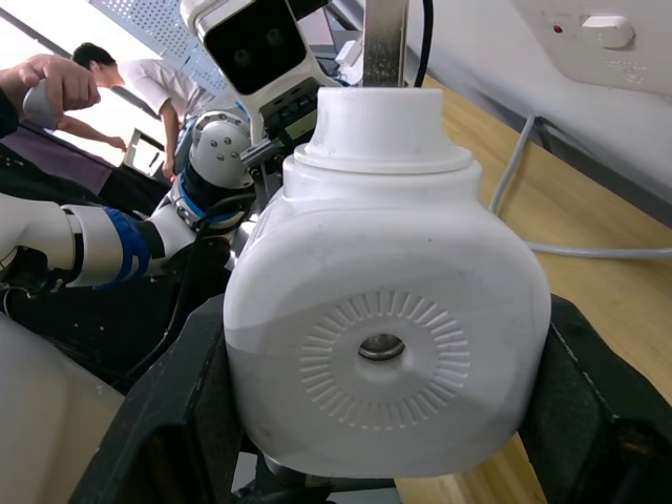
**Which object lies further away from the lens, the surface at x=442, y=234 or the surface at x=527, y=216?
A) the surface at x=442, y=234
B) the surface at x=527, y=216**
B

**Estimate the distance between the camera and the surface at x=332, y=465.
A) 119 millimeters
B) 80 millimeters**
B

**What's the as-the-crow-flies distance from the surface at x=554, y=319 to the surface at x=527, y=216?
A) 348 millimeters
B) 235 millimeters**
A

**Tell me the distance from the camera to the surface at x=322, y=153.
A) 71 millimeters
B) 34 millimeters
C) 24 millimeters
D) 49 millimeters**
A

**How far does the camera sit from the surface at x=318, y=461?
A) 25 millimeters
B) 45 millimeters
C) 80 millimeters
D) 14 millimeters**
C

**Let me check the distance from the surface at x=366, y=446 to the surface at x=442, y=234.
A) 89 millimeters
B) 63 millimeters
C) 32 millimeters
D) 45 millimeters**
D

